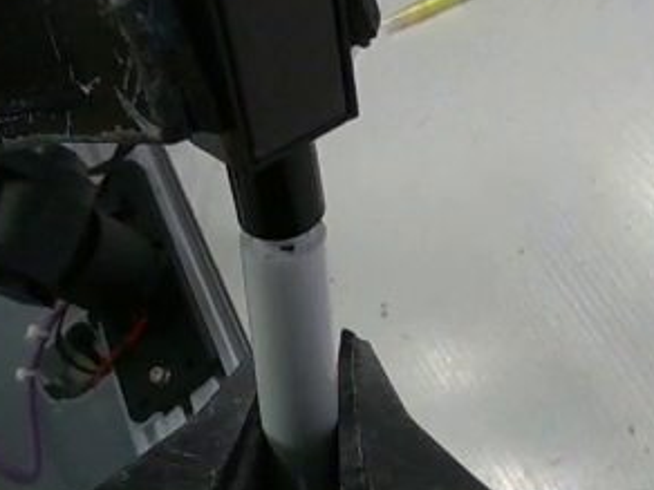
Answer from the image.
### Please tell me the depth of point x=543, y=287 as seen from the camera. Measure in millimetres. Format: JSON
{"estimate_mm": 441}

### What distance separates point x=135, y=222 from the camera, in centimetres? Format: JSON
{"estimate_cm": 61.9}

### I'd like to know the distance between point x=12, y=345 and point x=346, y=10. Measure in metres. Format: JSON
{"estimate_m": 0.636}

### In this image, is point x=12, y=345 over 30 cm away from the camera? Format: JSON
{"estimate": true}

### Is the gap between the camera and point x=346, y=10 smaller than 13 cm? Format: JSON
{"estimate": true}

